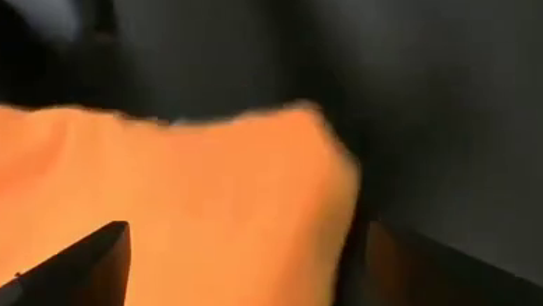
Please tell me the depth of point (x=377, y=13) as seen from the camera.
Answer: Relative to the camera, point (x=377, y=13) sits at a depth of 8.0 inches.
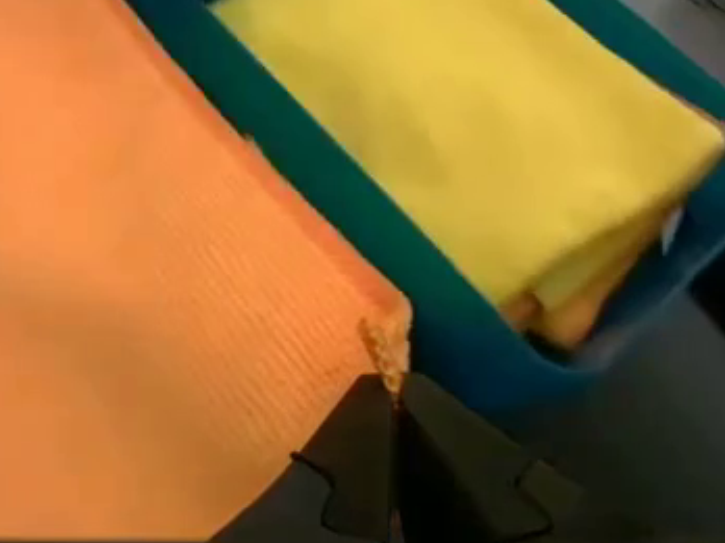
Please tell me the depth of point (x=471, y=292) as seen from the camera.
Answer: Relative to the camera, point (x=471, y=292) sits at a depth of 7.8 inches.
